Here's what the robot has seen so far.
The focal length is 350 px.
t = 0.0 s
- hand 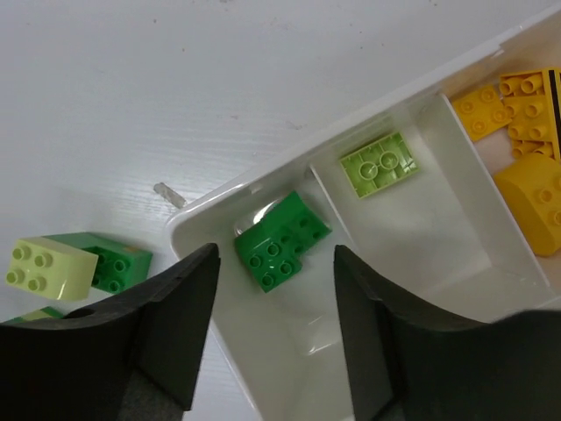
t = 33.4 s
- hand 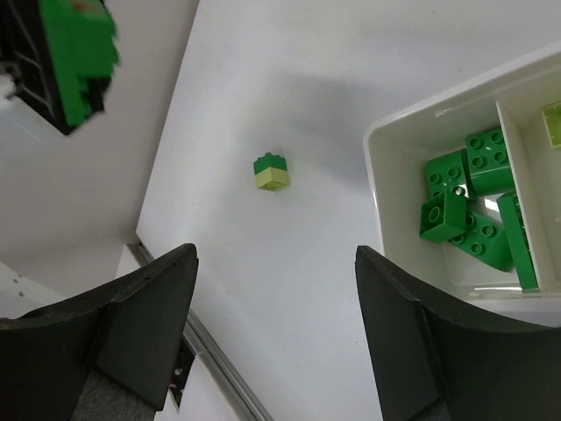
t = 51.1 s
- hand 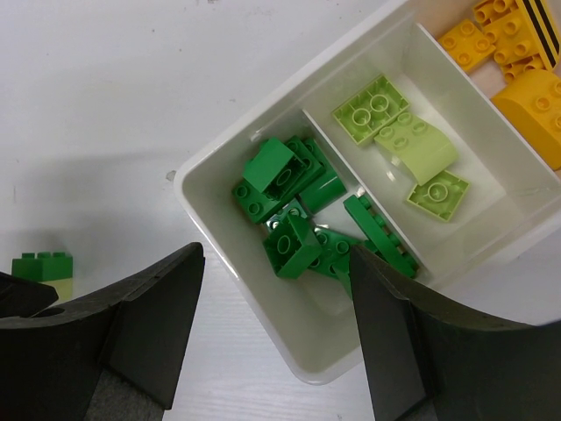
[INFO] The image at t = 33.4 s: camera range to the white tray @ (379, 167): 268 mm
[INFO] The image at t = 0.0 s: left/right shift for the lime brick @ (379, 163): right 69 mm
